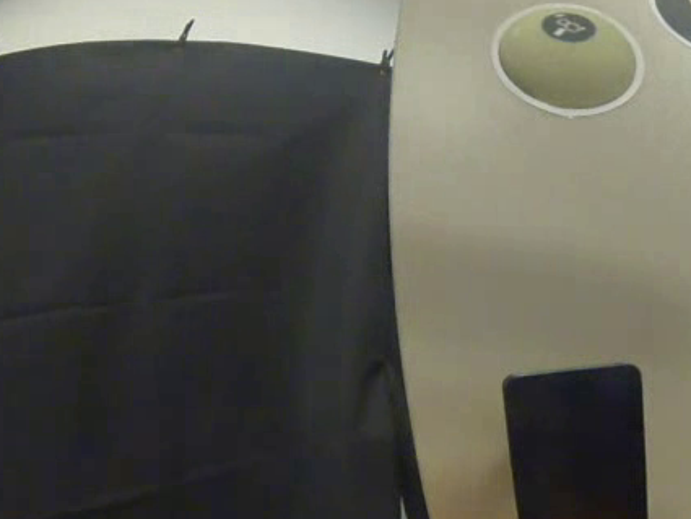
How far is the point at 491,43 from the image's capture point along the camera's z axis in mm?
160

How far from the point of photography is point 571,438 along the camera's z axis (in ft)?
0.340

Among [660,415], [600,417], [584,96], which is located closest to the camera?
[600,417]

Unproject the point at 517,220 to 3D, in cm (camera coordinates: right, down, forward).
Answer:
(5.0, -1.4, 14.8)

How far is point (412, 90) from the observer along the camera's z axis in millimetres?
159

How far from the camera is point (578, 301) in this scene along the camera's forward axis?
14.1cm

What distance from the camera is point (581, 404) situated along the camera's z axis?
0.105m

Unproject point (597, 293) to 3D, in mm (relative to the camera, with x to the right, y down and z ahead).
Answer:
(74, 10, 141)

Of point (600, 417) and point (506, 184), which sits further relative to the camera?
point (506, 184)

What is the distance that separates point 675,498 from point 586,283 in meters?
0.085

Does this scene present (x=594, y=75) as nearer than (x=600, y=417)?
No

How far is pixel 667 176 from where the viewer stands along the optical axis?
0.468 feet

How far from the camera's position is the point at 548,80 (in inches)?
6.10

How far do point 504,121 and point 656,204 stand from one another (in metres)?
0.057

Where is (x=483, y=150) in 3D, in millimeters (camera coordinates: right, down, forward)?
(39, -38, 153)

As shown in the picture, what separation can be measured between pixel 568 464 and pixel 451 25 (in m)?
0.159

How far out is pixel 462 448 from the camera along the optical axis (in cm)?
13.7

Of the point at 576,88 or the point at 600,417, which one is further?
the point at 576,88

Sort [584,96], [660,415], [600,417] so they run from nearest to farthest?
1. [600,417]
2. [660,415]
3. [584,96]

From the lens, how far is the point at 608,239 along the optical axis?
0.143 m

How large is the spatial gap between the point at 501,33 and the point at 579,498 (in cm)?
16.4

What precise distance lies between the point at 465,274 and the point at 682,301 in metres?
0.069

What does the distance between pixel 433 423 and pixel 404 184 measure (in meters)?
0.078
